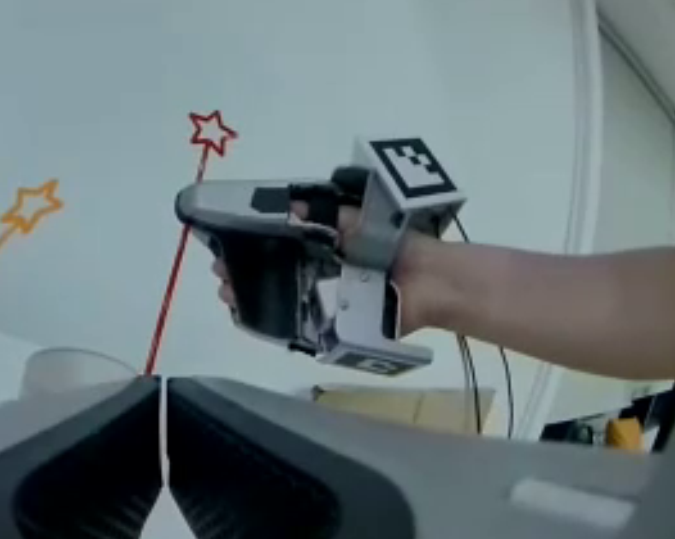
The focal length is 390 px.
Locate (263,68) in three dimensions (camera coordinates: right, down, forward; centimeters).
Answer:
(-11.3, -36.2, 64.0)

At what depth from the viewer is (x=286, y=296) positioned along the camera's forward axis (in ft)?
0.93

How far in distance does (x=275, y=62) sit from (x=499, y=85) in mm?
661

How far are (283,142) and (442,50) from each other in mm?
497

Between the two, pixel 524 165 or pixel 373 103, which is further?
pixel 524 165

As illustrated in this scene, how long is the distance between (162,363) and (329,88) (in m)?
0.60

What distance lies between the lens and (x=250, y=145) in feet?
2.13

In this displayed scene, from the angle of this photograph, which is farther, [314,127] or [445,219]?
[314,127]

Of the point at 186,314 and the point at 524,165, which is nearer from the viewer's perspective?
the point at 186,314

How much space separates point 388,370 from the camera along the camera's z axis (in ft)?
0.90

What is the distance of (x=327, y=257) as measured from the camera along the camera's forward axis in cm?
27.0

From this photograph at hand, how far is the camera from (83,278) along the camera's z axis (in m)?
0.53

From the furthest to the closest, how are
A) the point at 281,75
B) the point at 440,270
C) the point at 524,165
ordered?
the point at 524,165
the point at 281,75
the point at 440,270

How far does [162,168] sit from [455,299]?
0.49m

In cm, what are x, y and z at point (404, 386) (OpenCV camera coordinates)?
(16.4, 27.5, 98.9)

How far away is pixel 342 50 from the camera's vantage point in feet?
2.39

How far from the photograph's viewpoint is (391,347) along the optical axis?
0.819ft

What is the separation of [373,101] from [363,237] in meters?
0.63

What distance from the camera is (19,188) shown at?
17.51 inches

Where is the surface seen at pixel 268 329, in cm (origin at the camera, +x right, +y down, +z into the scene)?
(-4.8, 4.4, 28.6)

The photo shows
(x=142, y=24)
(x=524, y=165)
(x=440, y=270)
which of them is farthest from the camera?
(x=524, y=165)

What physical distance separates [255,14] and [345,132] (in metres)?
0.29

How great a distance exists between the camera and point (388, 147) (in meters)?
0.28
